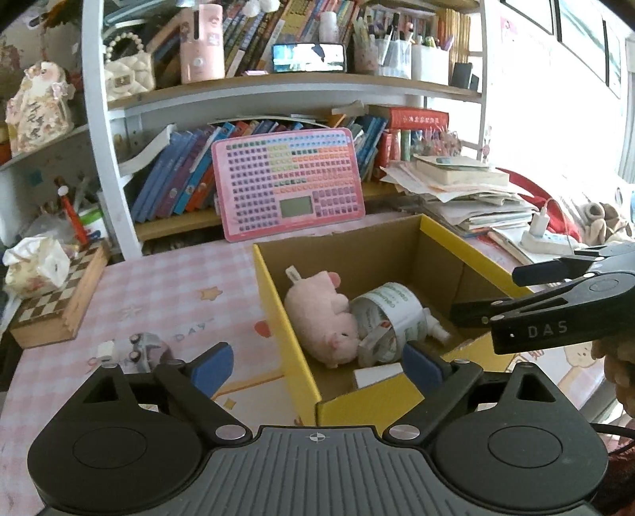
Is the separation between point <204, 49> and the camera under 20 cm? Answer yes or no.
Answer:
No
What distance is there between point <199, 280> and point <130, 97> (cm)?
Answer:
35.9 cm
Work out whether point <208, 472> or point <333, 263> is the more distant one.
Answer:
Point <333, 263>
